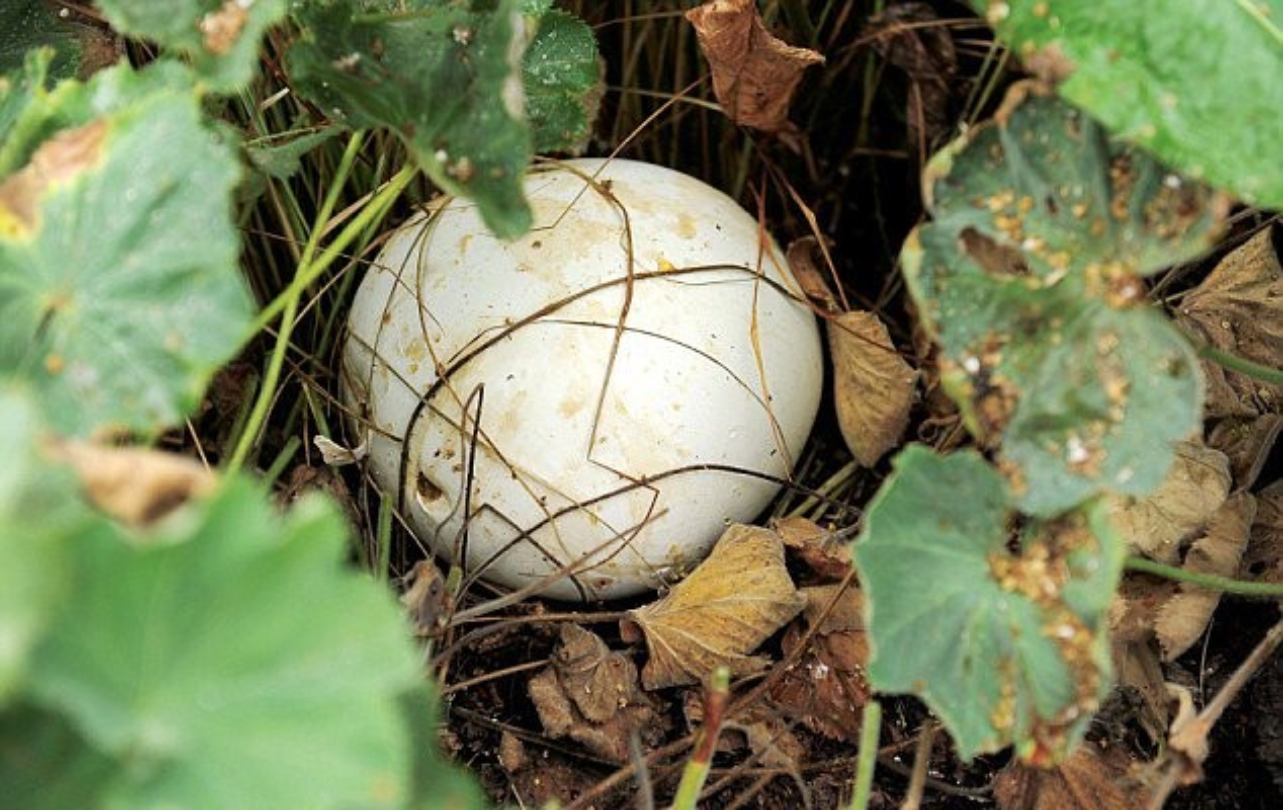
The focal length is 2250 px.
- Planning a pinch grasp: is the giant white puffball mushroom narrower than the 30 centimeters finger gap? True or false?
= True
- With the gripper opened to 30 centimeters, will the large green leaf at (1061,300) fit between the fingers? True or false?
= True
